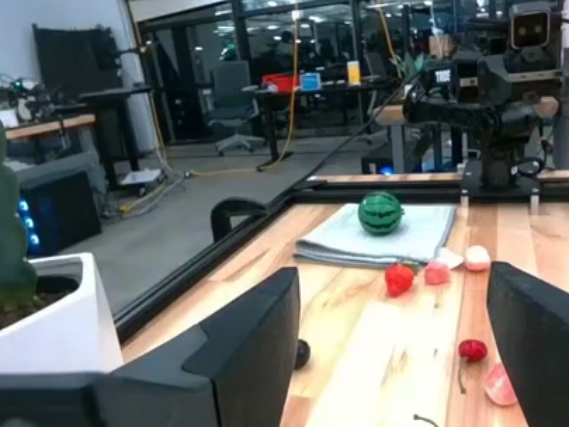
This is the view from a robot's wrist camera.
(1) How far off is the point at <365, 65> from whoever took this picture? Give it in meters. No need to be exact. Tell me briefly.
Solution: I'd estimate 3.9 m.
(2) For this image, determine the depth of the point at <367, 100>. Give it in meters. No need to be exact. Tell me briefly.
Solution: About 3.9 m from the camera.
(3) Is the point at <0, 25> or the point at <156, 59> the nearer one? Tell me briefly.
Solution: The closer one is the point at <0, 25>.
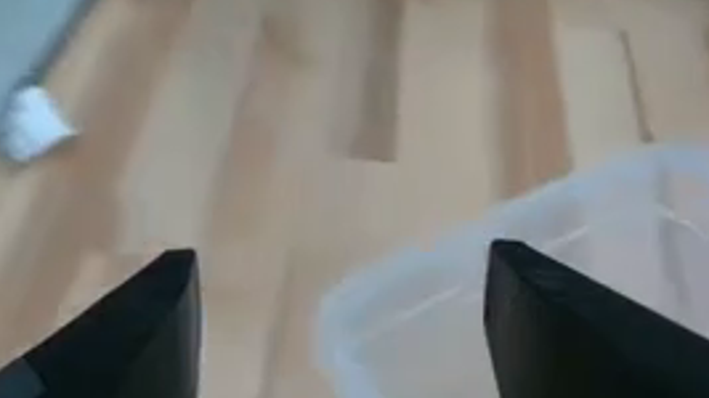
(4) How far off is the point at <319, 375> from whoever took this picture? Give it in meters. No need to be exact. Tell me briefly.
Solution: I'd estimate 0.3 m.
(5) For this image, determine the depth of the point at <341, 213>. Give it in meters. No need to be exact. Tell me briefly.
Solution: About 0.4 m from the camera.
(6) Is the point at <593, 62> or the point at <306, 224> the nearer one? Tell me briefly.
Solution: The closer one is the point at <306, 224>.
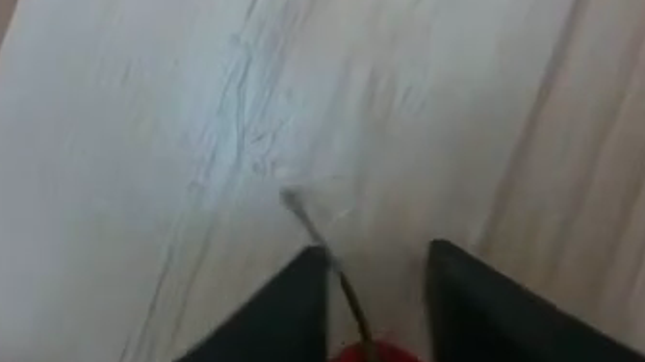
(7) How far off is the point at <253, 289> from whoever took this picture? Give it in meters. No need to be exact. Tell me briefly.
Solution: I'd estimate 0.1 m.
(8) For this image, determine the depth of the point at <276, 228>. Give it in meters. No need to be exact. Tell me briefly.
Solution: About 0.1 m from the camera.
